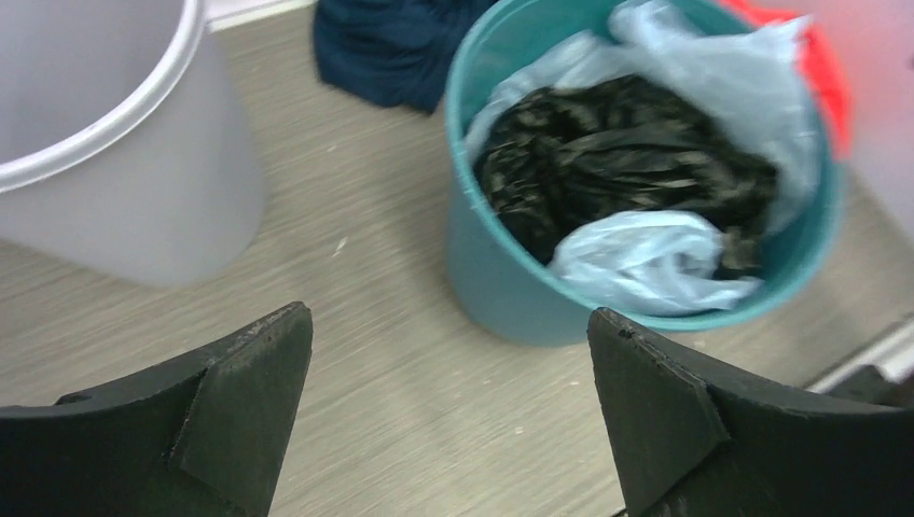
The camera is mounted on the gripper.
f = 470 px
Sweeping sideways from the photo's centre, which direction gets you to the edge without ever passing the trash bag @ (639, 259), left or right?
left

If the photo were rotated a quarter turn counterclockwise, would the trash bin @ (135, 187) end up nearer the bottom or top?
bottom

